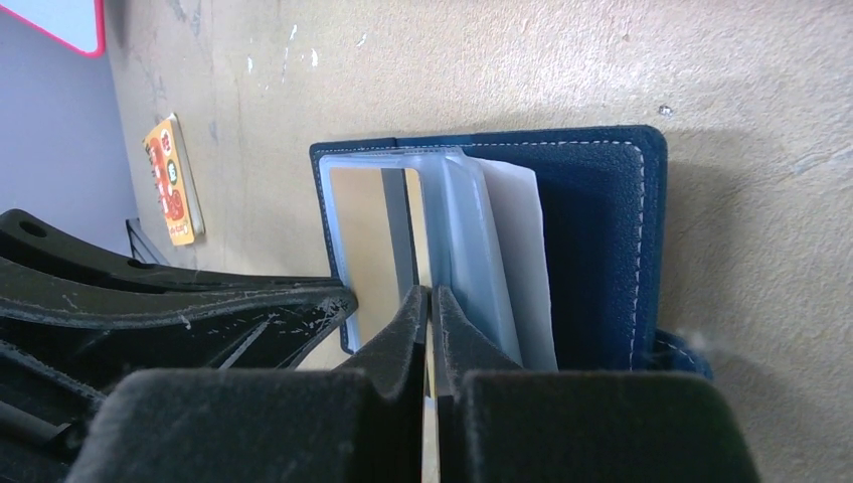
From where this photo was taken, how far away is the wallet @ <600, 165> (centimeters)?
10.1
How far should the hand move laterally to line up with the wallet @ <600, 165> (centimeters)? Use signs: + is right.
+4.0
